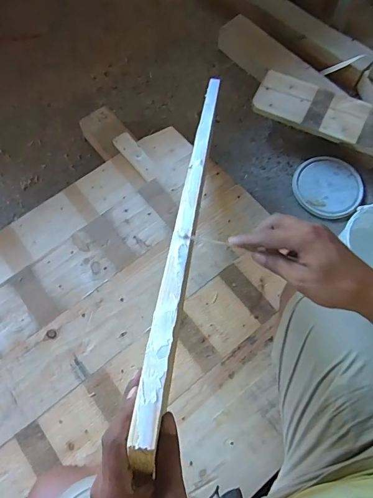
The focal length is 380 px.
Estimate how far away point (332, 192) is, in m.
0.982
